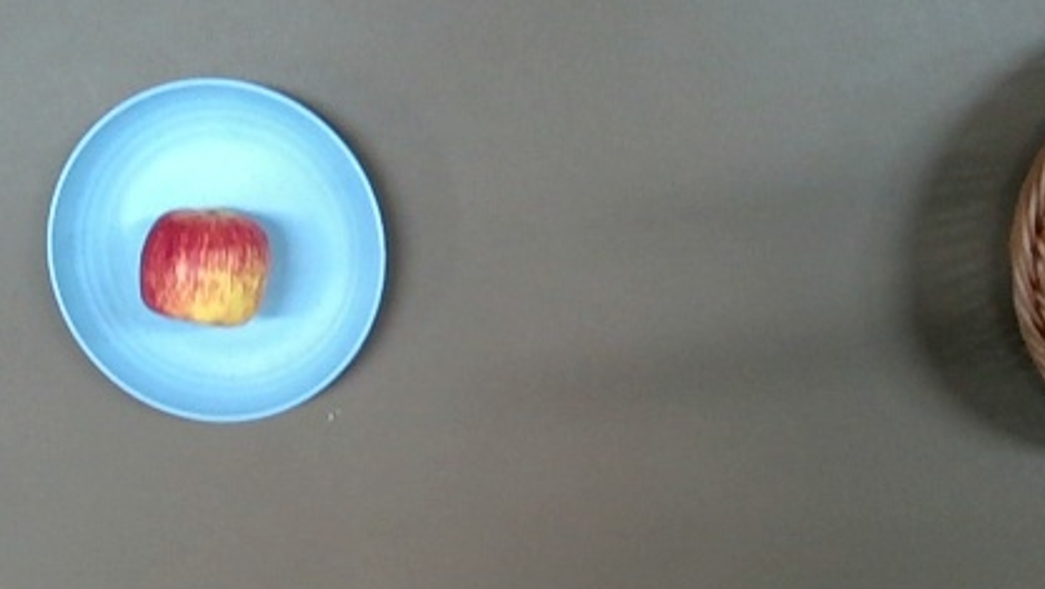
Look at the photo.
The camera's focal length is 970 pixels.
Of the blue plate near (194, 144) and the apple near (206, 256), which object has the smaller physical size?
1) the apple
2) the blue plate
1

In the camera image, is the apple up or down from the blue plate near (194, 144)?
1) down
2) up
1

